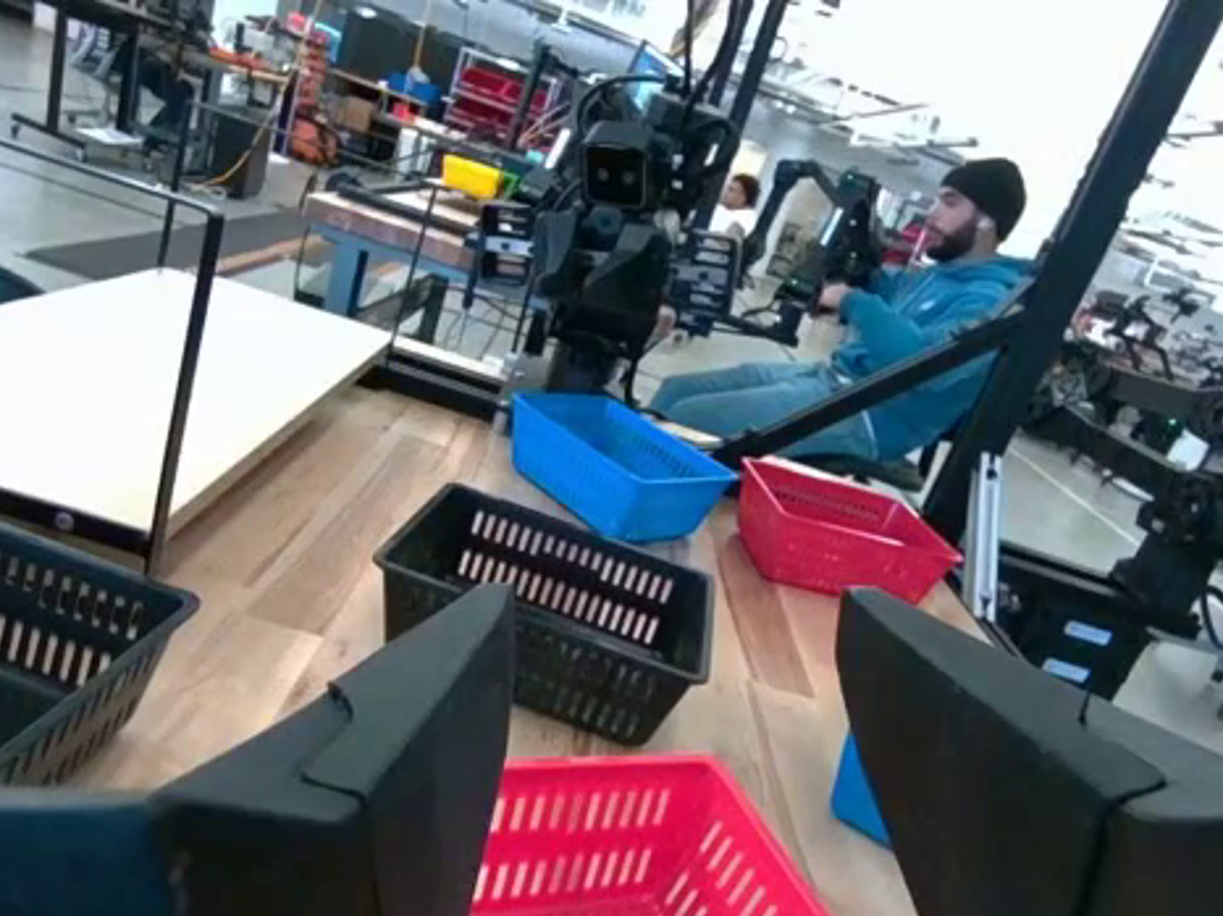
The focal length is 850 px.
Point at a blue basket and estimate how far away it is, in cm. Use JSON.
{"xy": [641, 486], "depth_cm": 58.0}
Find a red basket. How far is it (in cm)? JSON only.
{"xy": [833, 536], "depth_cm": 63.9}
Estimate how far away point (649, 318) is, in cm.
64.2
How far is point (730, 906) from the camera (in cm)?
29.6
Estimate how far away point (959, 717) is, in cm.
7.6
